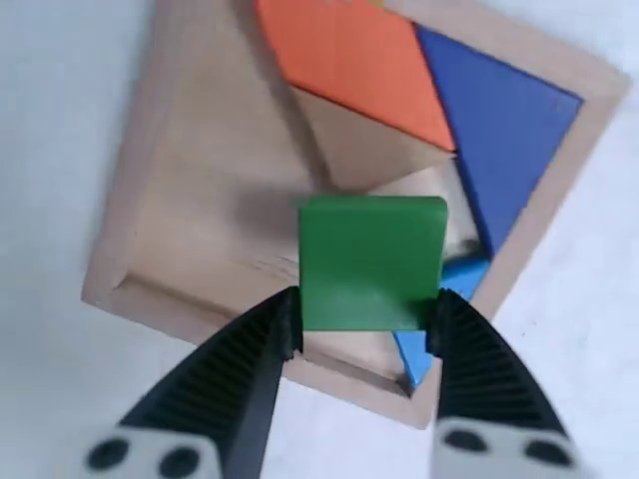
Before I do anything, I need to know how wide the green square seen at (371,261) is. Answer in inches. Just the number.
1.4
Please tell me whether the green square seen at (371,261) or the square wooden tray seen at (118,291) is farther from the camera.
square wooden tray
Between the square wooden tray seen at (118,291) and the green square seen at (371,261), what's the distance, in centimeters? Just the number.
8.4
